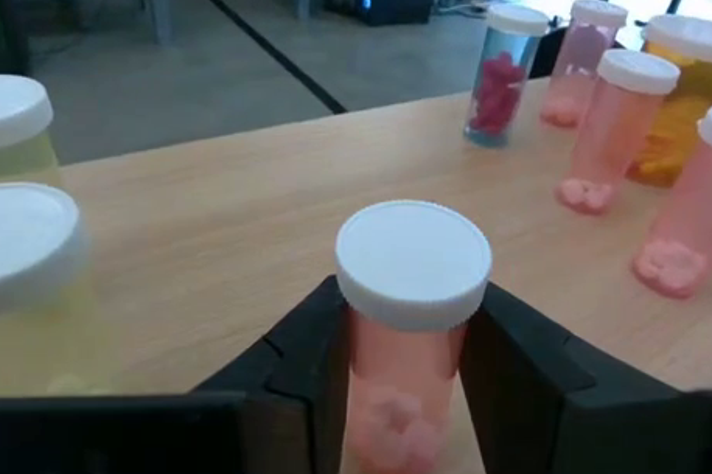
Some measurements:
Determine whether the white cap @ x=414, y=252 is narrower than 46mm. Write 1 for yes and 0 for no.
1

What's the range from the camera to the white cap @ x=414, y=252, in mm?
I'd say 82mm.

